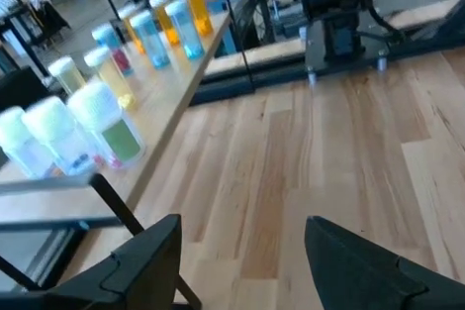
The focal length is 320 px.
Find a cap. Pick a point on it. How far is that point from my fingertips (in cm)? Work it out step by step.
Where the fingertips would meet: at (250, 231), depth ≈ 11.0 cm
Cap: at (47, 118), depth ≈ 23.6 cm
Forward = object depth − fingertip depth = 23.6 − 11.0 = 12.6 cm
Right of the fingertips ≈ -13.8 cm
Down from the fingertips ≈ -6.1 cm
Distance = √(forward² + right² + down²) = √(12.6² + (-13.8)² + (-6.1)²) = 19.7 cm
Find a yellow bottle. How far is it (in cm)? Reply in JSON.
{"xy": [202, 18], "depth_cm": 43.4}
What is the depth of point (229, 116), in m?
0.542
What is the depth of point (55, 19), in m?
4.372
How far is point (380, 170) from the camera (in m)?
0.348
